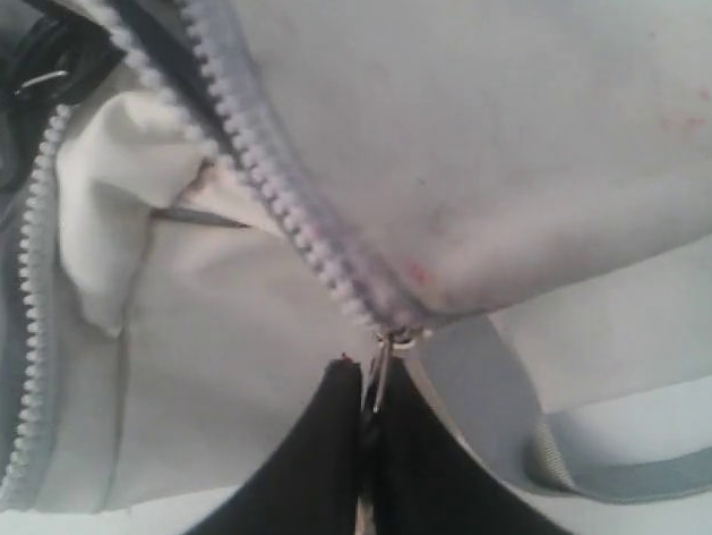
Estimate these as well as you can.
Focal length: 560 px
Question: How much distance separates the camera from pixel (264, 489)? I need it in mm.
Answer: 72 millimetres or so.

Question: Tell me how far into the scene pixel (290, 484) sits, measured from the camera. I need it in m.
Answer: 0.073 metres or so.

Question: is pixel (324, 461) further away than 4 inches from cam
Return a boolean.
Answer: False

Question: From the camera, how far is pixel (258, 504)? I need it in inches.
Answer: Pixel (258, 504) sits about 2.7 inches away.

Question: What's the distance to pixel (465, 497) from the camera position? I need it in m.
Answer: I'd estimate 0.070 metres.

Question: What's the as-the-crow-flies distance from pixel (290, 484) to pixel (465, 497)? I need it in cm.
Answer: About 2.2 centimetres, straight-line.

